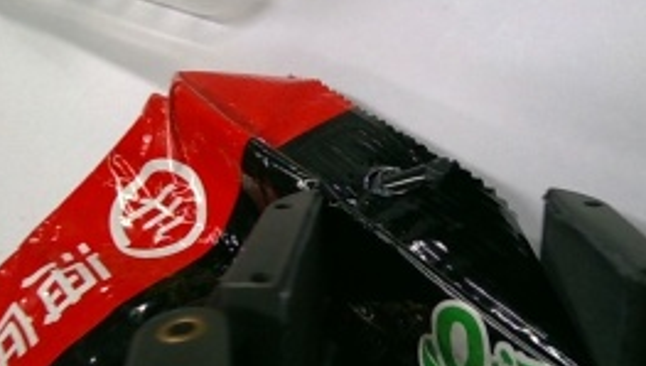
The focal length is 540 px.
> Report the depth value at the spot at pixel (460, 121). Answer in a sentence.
The spot at pixel (460, 121) has a depth from the camera of 13.5 cm.
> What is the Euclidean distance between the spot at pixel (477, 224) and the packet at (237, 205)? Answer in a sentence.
Going straight from the spot at pixel (477, 224) to the packet at (237, 205) covers 4.8 cm.
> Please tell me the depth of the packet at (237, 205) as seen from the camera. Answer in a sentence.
The packet at (237, 205) lies at roughly 10.7 cm from the camera.
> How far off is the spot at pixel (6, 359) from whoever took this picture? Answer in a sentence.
The range from the camera to the spot at pixel (6, 359) is 12.6 cm.
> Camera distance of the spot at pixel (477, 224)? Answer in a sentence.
The spot at pixel (477, 224) lies at roughly 8.2 cm from the camera.
